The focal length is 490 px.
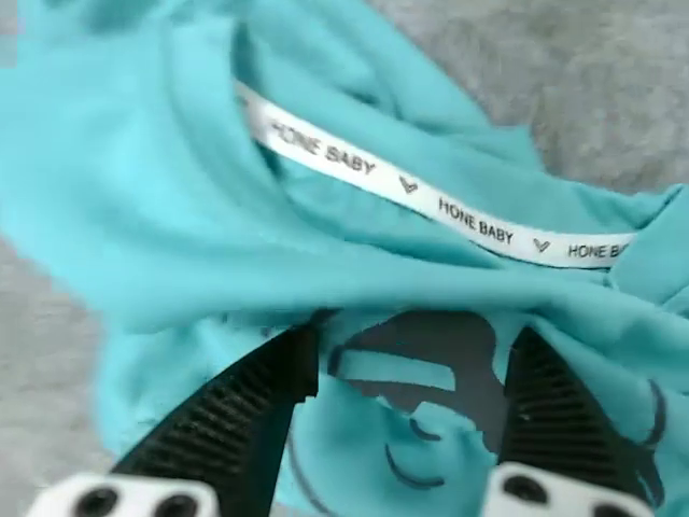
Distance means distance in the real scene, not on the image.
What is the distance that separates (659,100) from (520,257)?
72 mm

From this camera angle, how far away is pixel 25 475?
0.502 feet

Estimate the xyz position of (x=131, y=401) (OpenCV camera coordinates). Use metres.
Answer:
(-0.058, 0.043, 0.143)

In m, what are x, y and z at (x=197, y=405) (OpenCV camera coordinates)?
(-0.026, 0.029, 0.096)

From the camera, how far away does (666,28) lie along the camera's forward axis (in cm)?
15.5

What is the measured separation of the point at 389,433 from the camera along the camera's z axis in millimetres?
141

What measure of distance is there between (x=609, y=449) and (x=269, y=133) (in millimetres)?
109

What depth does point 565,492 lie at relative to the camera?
0.07 meters

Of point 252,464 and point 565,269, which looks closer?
point 252,464

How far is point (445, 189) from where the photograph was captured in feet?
0.46

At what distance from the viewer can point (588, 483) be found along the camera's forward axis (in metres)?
0.08

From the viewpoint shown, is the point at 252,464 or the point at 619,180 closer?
the point at 252,464

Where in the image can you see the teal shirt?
(162,182)

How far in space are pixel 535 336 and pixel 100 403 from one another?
127 mm

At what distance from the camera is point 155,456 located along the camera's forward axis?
0.08m

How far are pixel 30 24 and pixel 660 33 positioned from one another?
7.64 inches

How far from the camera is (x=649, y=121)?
155 mm
